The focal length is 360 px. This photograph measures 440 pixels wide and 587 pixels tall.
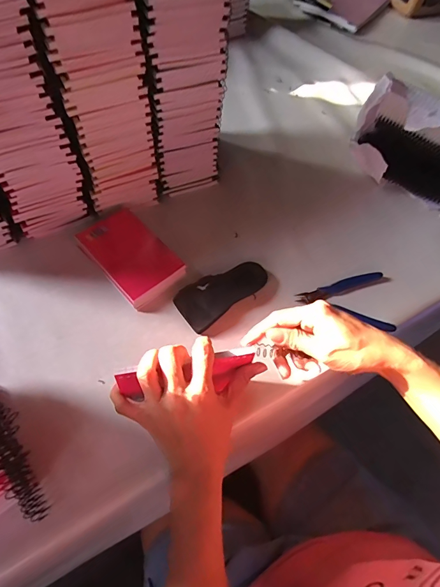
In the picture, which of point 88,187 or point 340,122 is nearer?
point 88,187

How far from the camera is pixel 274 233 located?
20.16 inches

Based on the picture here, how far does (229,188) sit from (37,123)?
26.9 cm

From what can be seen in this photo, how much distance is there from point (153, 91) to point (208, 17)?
0.304 ft

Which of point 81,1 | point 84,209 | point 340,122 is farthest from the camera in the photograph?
point 340,122

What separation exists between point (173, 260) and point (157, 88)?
19.7 cm

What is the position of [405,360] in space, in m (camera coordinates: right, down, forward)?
(0.165, 0.059, 0.316)

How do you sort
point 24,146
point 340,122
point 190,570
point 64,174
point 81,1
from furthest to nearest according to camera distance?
point 340,122
point 64,174
point 24,146
point 81,1
point 190,570

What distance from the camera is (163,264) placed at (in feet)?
1.458

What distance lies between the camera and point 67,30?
32.3cm

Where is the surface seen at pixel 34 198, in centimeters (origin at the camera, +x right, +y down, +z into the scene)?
(-23.1, -11.9, 44.4)

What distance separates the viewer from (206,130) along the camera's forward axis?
481mm

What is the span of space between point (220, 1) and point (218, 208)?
0.783 feet

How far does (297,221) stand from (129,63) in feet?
0.966

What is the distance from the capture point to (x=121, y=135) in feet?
1.410

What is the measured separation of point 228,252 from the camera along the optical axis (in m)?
0.495

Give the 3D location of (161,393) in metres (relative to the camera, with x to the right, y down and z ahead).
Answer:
(-0.051, 0.088, 0.314)

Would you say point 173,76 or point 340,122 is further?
point 340,122

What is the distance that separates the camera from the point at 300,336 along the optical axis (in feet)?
1.090

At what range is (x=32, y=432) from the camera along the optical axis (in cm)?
35.8

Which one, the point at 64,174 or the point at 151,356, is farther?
the point at 64,174

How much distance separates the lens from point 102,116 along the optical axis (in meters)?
0.401

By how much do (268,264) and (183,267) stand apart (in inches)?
4.64
